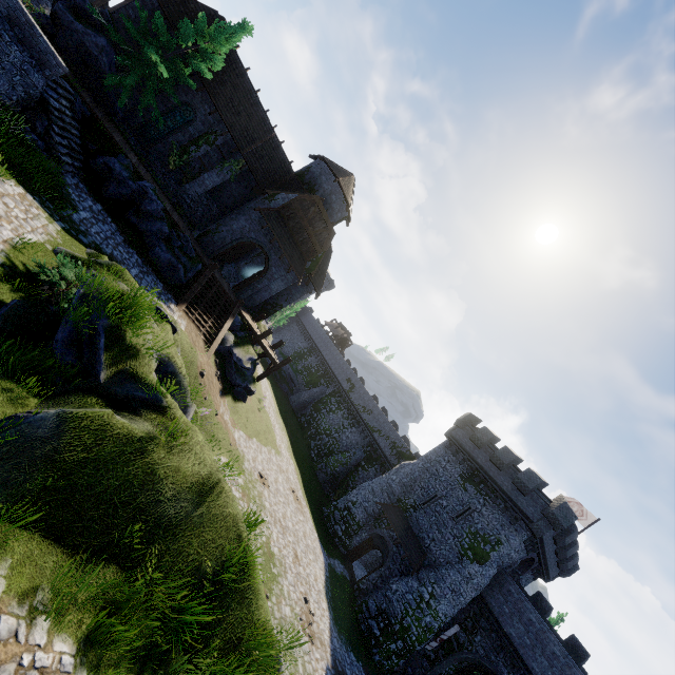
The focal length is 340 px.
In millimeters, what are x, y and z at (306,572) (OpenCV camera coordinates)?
(-1777, 13406, 19281)

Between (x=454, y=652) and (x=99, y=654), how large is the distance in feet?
95.8

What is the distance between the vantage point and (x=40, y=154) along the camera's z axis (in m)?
12.2

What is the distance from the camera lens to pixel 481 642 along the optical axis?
2372cm

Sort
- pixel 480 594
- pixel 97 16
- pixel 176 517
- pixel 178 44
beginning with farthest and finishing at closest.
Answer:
pixel 480 594 > pixel 178 44 > pixel 97 16 > pixel 176 517

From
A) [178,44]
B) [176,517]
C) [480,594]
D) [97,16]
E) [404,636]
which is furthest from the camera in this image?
[480,594]

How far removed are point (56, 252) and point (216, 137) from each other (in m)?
17.4

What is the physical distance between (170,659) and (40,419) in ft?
13.5

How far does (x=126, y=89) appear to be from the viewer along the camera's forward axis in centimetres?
1811

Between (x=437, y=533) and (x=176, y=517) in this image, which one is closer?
(x=176, y=517)

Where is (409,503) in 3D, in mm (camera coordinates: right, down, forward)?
(6345, 14589, 29641)

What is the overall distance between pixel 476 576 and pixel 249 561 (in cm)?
2412

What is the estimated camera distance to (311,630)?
15969mm

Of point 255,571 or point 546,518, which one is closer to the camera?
point 255,571

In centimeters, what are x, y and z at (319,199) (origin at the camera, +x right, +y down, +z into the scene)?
(-134, -999, 2448)

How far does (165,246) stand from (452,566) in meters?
28.9

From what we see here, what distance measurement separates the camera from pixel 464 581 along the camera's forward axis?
24.0 metres

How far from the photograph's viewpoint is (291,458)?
31.0 metres

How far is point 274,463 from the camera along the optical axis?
82.7 feet

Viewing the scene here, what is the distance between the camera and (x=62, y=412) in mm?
5184

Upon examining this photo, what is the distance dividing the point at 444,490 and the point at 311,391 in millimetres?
24778

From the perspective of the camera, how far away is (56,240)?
10.4 m

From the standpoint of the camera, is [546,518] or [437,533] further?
[437,533]
